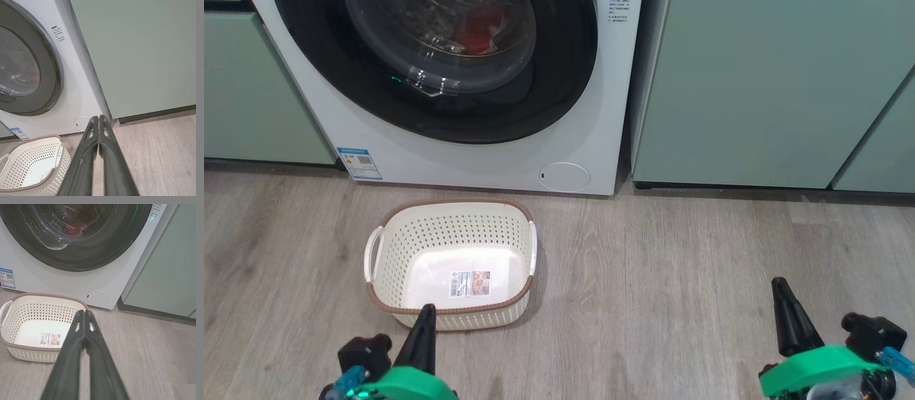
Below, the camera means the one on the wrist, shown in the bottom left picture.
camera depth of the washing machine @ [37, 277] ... 61.5 cm
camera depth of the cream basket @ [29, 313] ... 56.4 cm
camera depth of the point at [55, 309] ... 58.7 cm
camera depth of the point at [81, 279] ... 62.0 cm
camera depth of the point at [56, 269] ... 58.6 cm
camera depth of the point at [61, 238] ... 49.4 cm
